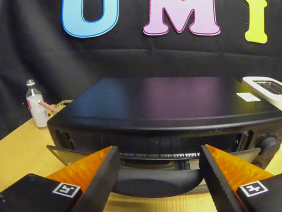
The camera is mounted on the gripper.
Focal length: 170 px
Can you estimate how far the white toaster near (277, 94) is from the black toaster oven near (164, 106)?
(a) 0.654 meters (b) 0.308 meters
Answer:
b
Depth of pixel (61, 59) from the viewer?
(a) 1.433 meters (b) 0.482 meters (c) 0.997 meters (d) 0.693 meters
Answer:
d
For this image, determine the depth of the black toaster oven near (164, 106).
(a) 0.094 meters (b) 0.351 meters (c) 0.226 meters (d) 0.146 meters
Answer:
c
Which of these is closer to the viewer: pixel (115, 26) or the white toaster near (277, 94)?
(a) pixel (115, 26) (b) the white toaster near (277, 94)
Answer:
b
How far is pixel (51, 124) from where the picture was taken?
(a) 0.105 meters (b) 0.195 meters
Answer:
b
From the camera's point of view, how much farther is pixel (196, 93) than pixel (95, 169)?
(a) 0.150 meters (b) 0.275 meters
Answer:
a
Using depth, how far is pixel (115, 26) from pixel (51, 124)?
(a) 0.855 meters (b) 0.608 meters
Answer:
b
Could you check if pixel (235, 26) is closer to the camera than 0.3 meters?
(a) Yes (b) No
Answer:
b
